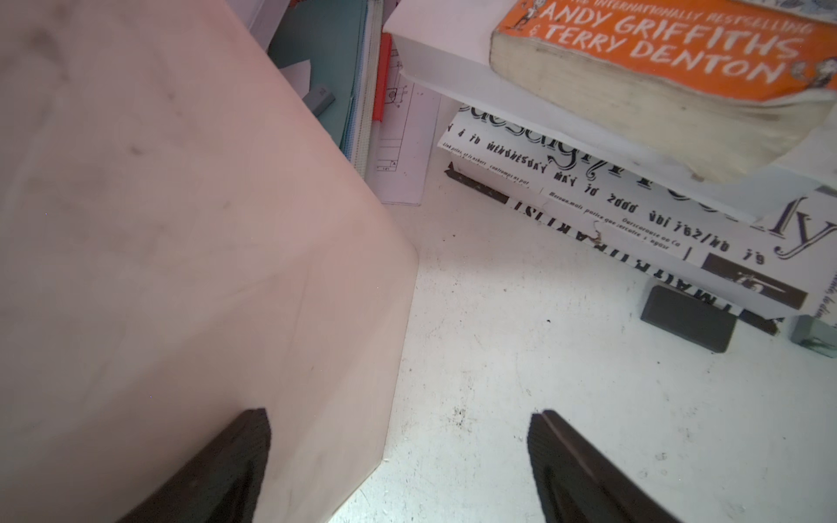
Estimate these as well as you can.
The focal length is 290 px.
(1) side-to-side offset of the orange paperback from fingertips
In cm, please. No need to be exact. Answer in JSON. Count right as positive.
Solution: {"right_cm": 13}
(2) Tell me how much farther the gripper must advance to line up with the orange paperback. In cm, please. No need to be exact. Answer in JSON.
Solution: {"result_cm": 7}
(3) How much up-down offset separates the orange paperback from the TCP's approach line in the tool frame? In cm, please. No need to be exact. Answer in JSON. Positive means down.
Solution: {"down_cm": -10}
